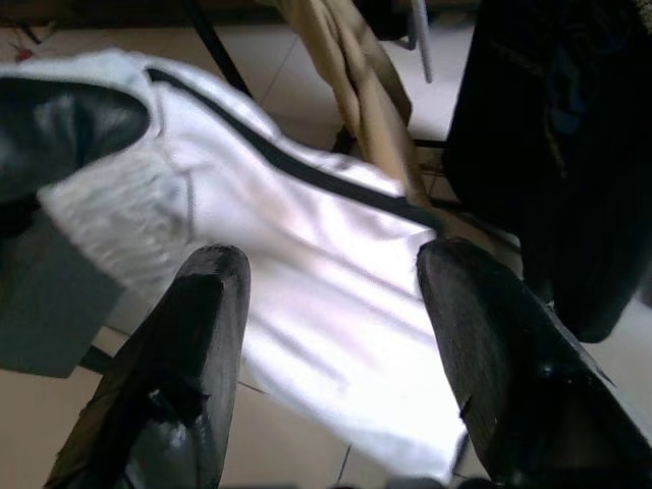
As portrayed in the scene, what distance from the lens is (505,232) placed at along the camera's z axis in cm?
83.2

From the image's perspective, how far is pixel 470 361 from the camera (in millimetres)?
75

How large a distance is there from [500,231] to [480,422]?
83.0 cm

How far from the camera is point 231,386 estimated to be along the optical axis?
0.249ft

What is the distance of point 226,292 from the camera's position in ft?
0.246

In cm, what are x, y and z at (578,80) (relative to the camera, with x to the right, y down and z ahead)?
(26.8, -17.1, 43.6)

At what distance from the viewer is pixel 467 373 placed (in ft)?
0.255

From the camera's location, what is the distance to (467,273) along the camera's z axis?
0.257ft

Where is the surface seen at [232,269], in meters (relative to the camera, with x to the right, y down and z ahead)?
(-0.019, 0.006, 0.083)

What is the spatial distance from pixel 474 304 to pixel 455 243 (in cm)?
3.1

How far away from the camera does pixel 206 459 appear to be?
0.064m

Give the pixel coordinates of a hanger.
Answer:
(296, 168)

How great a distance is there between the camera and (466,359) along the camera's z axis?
77mm
